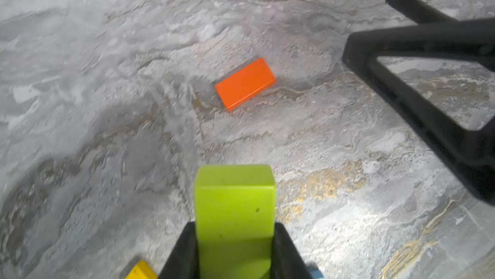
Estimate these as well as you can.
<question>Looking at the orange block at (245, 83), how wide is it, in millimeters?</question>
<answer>30 mm.</answer>
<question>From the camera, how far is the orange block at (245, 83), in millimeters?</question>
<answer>224 mm.</answer>
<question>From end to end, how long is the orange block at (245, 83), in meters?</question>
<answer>0.060 m.</answer>
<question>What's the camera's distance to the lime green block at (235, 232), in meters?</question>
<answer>0.079 m.</answer>
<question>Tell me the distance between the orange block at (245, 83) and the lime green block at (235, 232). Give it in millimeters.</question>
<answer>161 mm.</answer>
